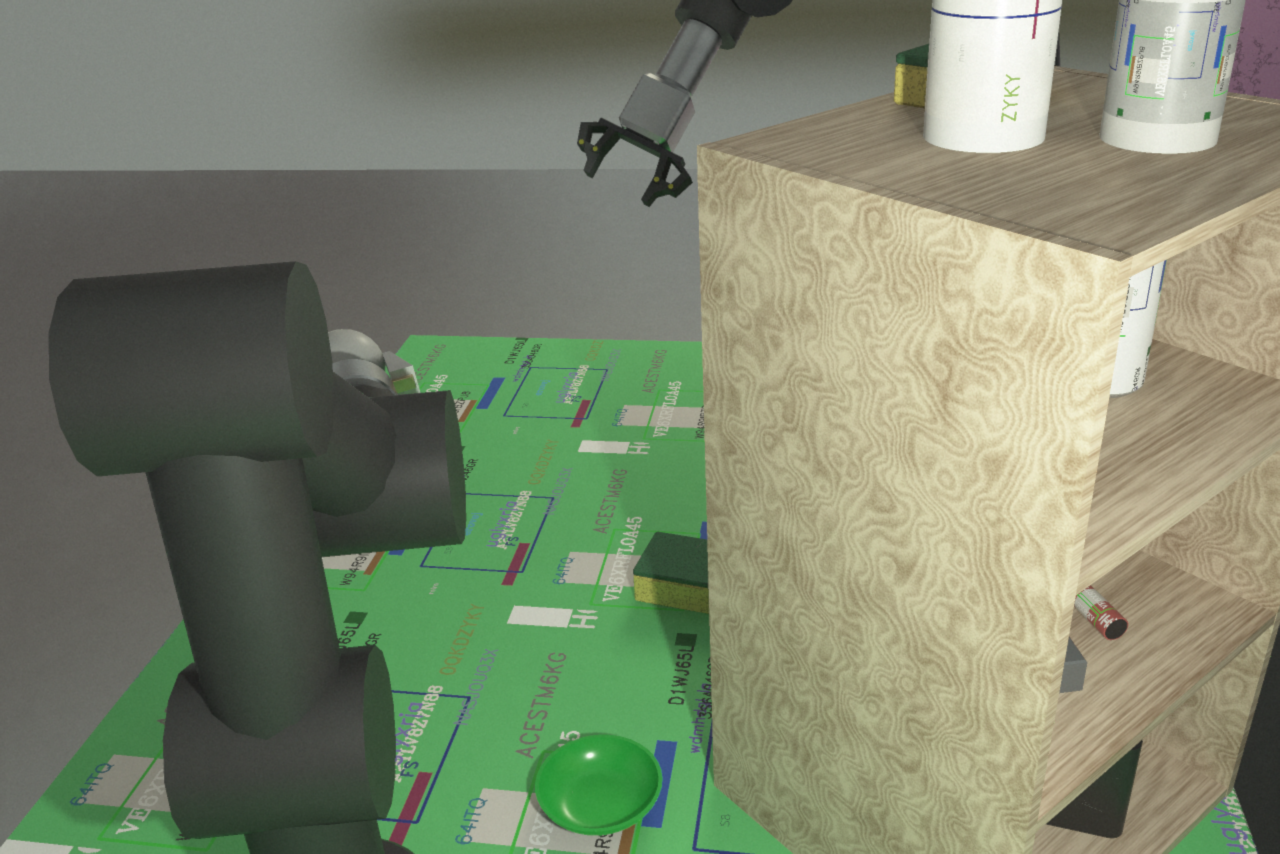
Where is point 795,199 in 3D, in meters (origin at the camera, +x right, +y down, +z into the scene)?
(0.081, -0.119, 0.593)

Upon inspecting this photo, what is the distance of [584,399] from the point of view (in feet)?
4.797

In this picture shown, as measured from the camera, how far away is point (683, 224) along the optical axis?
15.230ft

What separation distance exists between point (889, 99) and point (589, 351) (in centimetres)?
91.1

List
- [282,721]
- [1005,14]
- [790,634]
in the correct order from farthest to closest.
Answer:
[790,634] → [282,721] → [1005,14]

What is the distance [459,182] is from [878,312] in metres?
4.961

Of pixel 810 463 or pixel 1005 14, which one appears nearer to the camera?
pixel 1005 14

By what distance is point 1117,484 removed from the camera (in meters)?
0.615

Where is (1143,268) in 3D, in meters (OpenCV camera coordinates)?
(0.210, -0.066, 0.474)

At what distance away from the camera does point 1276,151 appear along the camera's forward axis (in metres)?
0.577

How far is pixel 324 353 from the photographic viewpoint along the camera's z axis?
2.046 feet

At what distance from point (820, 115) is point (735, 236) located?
108 millimetres

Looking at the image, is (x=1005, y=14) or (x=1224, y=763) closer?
(x=1005, y=14)

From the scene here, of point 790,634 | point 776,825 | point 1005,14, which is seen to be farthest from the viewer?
point 776,825

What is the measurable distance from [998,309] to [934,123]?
0.489 ft

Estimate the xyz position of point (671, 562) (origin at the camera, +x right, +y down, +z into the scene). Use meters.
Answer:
(0.030, 0.129, 1.082)

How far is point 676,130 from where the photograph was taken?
1.042 meters

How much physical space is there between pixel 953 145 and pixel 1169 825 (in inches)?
20.88

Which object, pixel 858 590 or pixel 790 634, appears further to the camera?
pixel 790 634

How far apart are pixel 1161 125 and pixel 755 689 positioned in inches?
17.22

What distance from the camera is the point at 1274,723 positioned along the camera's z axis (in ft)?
5.072

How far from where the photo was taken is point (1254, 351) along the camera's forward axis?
0.716 m

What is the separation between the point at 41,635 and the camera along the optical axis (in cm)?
249.6
